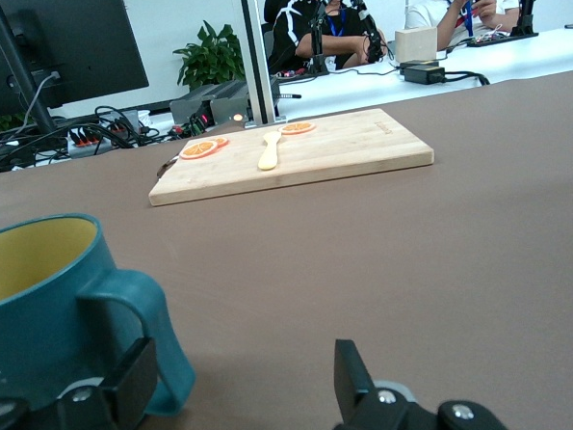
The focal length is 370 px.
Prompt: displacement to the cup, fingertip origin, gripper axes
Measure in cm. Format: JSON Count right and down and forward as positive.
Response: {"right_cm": -7.1, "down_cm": -3.1, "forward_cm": -2.3}

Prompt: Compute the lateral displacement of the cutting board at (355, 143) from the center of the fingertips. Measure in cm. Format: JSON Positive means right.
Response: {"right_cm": 12.3}

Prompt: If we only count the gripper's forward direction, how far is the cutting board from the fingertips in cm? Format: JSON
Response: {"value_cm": 32.8}

